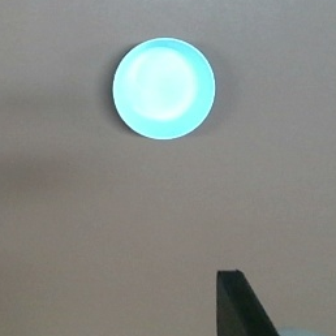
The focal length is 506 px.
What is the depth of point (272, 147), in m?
0.639
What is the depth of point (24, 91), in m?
0.630
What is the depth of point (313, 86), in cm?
62.6
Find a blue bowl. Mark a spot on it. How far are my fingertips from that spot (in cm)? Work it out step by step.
Where the fingertips would meet: pixel (69, 280), depth ≈ 16.4 cm
Blue bowl: pixel (163, 90), depth ≈ 60.6 cm
Ahead = object depth - fingertip depth = 60.6 - 16.4 = 44.2 cm
Right of the fingertips ≈ 8.4 cm
Down from the fingertips ≈ -6.8 cm
Total distance = √(ahead² + right² + down²) = √(44.2² + 8.4² + (-6.8)²) = 45.5 cm
